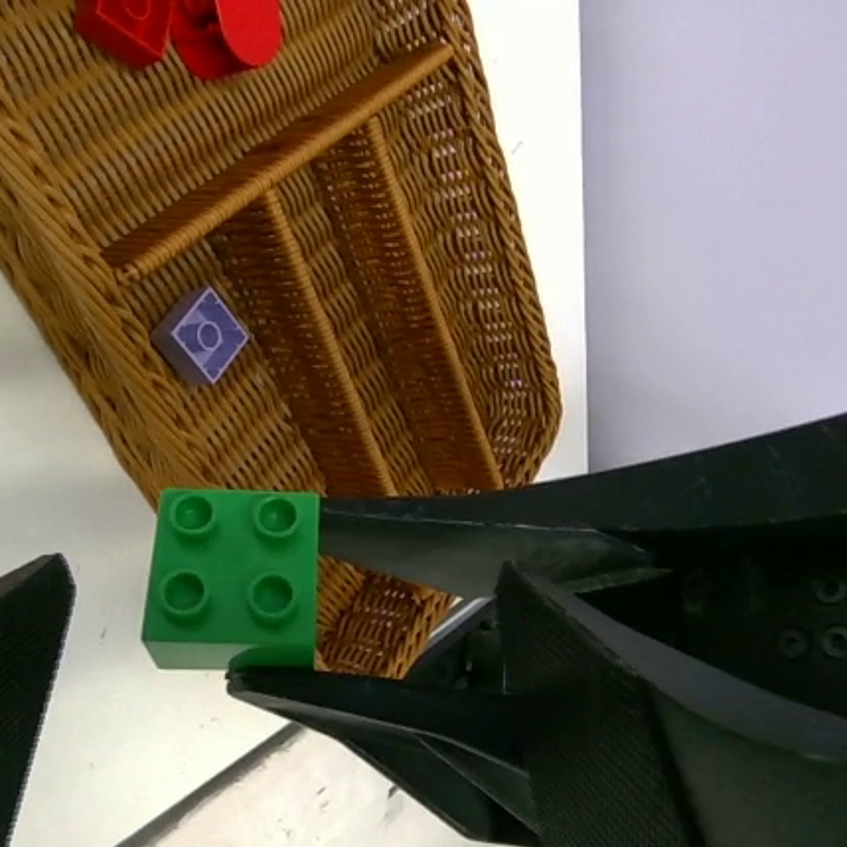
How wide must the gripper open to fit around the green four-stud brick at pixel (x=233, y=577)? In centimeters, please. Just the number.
3.2
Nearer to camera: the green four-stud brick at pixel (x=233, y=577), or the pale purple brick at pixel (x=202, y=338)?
green four-stud brick
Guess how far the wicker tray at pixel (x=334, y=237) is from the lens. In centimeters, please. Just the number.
43.9
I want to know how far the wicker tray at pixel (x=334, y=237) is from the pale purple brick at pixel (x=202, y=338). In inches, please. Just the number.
4.9
